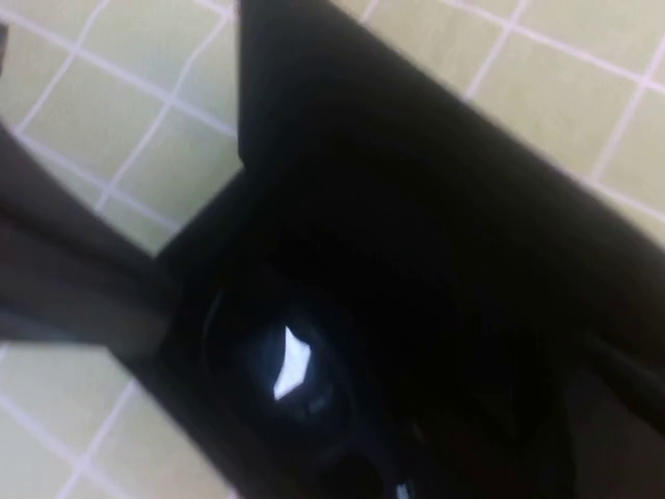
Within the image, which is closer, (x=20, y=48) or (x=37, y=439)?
(x=37, y=439)

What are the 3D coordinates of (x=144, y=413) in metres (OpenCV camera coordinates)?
(-0.062, 0.050, 0.212)

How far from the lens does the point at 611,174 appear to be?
0.253 meters

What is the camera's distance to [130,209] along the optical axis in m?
0.288

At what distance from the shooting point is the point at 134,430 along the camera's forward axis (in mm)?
211

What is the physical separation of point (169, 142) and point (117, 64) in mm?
54

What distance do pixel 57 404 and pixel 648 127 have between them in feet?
0.811

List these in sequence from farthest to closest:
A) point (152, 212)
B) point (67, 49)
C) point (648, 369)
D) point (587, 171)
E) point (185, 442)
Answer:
1. point (67, 49)
2. point (152, 212)
3. point (587, 171)
4. point (185, 442)
5. point (648, 369)

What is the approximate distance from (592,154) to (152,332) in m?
0.187

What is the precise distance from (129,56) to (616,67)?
22.6 cm

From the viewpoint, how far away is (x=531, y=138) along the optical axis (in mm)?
265

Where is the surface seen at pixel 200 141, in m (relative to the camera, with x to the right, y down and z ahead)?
(-0.061, -0.056, 0.294)

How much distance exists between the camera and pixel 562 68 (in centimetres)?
27.1

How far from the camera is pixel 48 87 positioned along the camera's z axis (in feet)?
1.031

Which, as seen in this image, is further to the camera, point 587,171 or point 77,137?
point 77,137

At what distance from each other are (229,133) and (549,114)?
0.140 metres

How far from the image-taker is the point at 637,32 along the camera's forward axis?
0.882 ft

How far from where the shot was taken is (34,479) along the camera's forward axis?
21.1cm

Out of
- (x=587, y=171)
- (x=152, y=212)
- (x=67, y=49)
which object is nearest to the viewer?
(x=587, y=171)

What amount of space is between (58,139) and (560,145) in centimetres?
22.8

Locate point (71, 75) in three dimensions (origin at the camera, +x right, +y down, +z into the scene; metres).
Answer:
(-0.130, -0.094, 0.318)

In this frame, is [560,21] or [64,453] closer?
[64,453]

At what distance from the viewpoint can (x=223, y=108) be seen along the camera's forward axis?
296 millimetres
